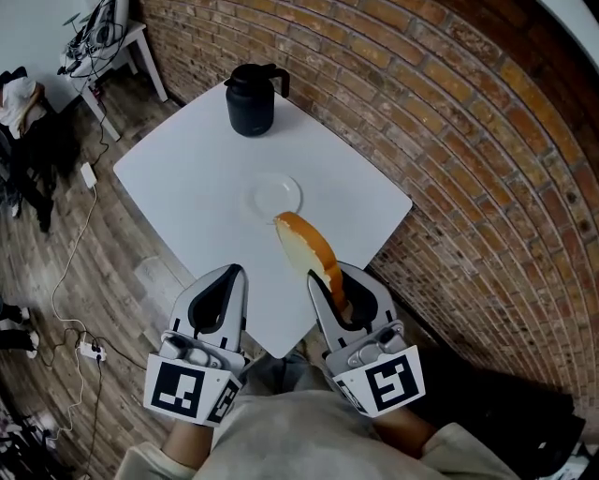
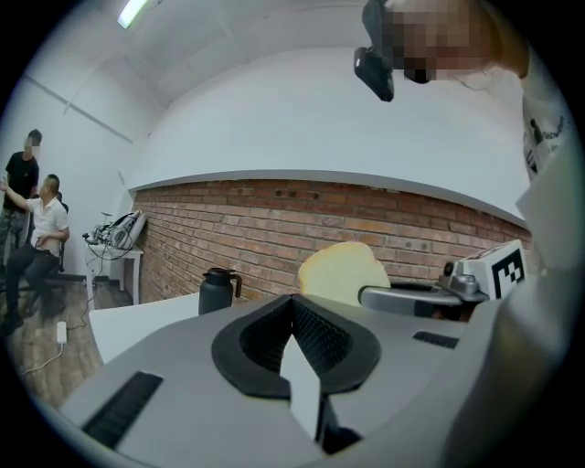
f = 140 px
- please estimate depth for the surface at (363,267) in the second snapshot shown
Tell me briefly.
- Maybe 14.1 cm.
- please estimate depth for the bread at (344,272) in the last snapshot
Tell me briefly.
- Close to 14.7 cm.
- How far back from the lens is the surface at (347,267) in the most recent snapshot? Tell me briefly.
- Estimated at 14.7 cm.
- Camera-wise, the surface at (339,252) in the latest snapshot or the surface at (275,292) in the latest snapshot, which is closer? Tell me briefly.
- It looks like the surface at (339,252) in the latest snapshot is nearer.
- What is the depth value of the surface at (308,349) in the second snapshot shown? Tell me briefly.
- Roughly 8.2 cm.
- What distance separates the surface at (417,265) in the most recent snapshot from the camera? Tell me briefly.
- I'd say 47.4 cm.
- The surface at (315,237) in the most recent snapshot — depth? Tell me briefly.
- The surface at (315,237) in the most recent snapshot sits about 61.1 cm away.
